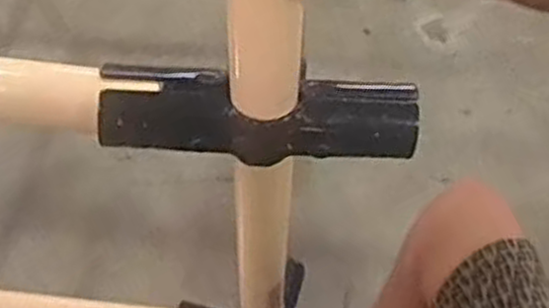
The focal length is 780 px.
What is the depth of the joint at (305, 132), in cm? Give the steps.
Opposite edges: (99, 108), (419, 132)
Actual size ≈ 13.4 cm
Size in pixels = √((419 - 99)² + (132 - 108)²) = 321 px
Distance from the camera = focal length · actual size / size in pixels = 780 · 13.4 / 321 = 32.6 cm
